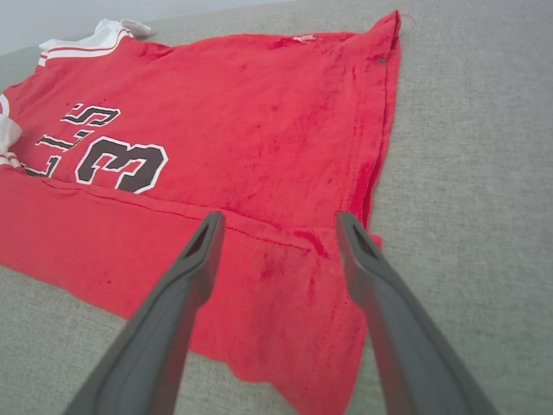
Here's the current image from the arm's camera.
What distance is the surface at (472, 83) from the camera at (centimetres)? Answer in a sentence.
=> Relative to the camera, the surface at (472, 83) sits at a depth of 18.5 cm.
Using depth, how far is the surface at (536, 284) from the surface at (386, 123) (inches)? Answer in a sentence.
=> Measured point to point, the surface at (536, 284) and the surface at (386, 123) are 4.5 in apart.
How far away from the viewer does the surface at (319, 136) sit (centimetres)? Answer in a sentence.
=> Along the camera's viewing axis, the surface at (319, 136) is 18.4 cm out.
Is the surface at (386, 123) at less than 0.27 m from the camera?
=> yep
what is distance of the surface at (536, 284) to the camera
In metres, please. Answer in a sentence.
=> The camera is separated from the surface at (536, 284) by 0.125 m.
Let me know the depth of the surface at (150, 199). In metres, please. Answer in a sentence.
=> The distance between the lens and the surface at (150, 199) is 0.188 m.
